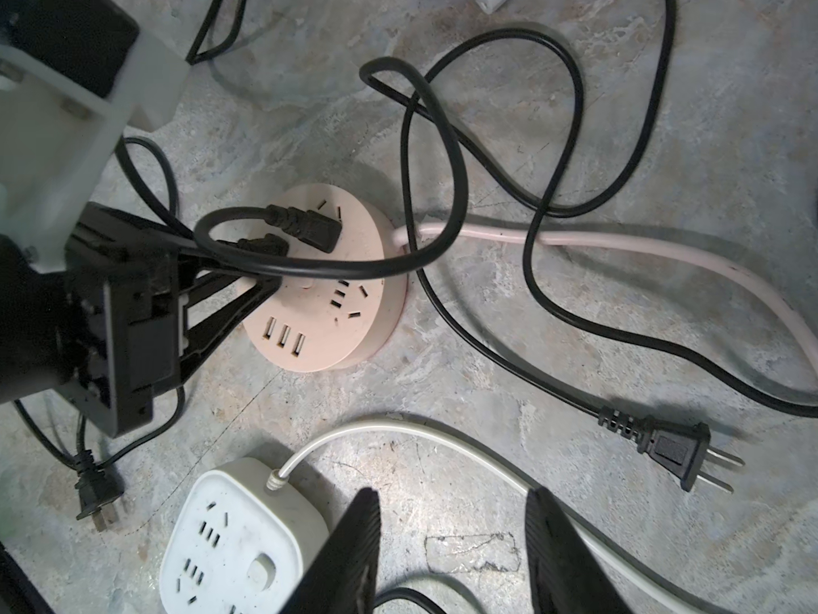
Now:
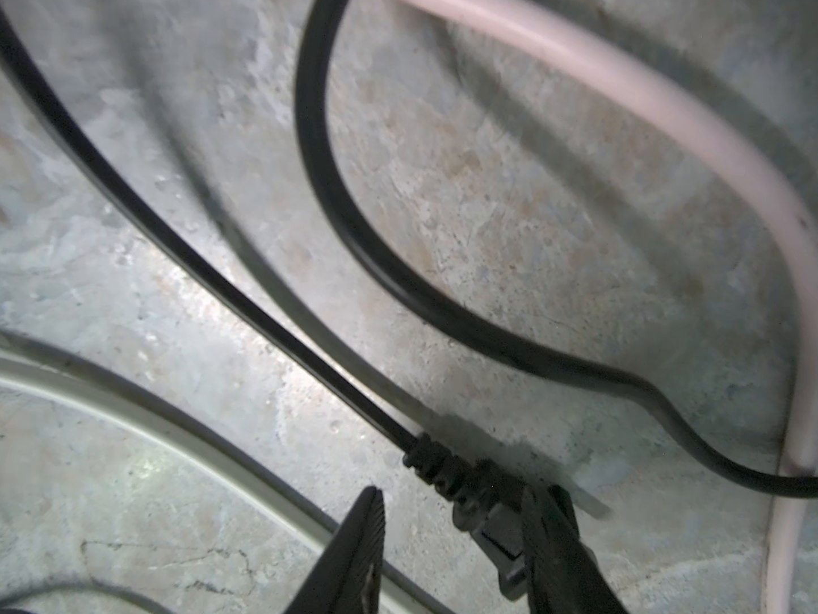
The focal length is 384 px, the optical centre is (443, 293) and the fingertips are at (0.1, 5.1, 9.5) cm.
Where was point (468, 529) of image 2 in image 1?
[644, 452]
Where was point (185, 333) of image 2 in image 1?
[475, 396]
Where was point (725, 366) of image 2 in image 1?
[757, 350]
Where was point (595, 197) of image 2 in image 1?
[645, 287]
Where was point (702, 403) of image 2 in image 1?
[756, 376]
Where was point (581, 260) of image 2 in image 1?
[649, 316]
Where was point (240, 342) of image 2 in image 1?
[500, 395]
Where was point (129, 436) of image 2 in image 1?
[450, 459]
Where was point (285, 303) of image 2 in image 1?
[518, 369]
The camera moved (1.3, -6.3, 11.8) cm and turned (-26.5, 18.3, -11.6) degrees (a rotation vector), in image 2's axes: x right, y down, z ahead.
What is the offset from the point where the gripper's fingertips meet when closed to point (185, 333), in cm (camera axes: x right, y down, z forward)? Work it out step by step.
Match in image 1: (475, 396)
Lens distortion: small
Corrected for the turn = (475, 396) rotated by (26.5, -18.3, 11.6) degrees = (346, 206)
Shift in x = 346 − 185 = 161 px
Pixels from centre = 346 − 443 = -97 px
Depth = (focal length × move right − pixels from centre × move ahead) ÷ shift = (384 × 1.3 − (-97) × 11.8) ÷ 161 = (499.2 − (-1144.6)) ÷ 161 = 1643.8 ÷ 161 = 10.2 cm
Right of the camera = (x − centre x) × depth ÷ focal length = (185 − 443) × 10.2 ÷ 384 = -6.9 cm
Down from the camera = (y − centre y) × depth ÷ focal length = (333 − 293) × 10.2 ÷ 384 = 1.1 cm
From the fingertips = (right, down, depth) − fingertips = (-6.9, 1.1, 10.2) − (0.1, 5.1, 9.5) = (-7.0, -4.0, 0.7) cm
If I closed now, would that point be between the fingertips? no
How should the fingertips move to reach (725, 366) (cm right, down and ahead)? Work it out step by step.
Match in image 1: (757, 350)
Lens distortion: small
Corrected for the turn = (757, 350) rotated by (26.5, -18.3, 11.6) degrees = (594, 216)
Shift in y = 216 − 366 = -150 px
Pixels from centre = 216 − 293 = -77 px
Depth = (focal length × move down − pixels from centre × move ahead) ÷ shift = (384 × (-6.3) − (-77) × 11.8) ÷ (-150) = (-2419.2 − (-908.6)) ÷ (-150) = -1510.6 ÷ (-150) = 10.1 cm
Right of the camera = (x − centre x) × depth ÷ focal length = (725 − 443) × 10.1 ÷ 384 = 7.4 cm
Down from the camera = (y − centre y) × depth ÷ focal length = (366 − 293) × 10.1 ÷ 384 = 1.9 cm
From the fingertips = (right, down, depth) − fingertips = (7.4, 1.9, 10.1) − (0.1, 5.1, 9.5) = (7.3, -3.2, 0.6) cm
If I closed now, would that point be between the fingertips? no
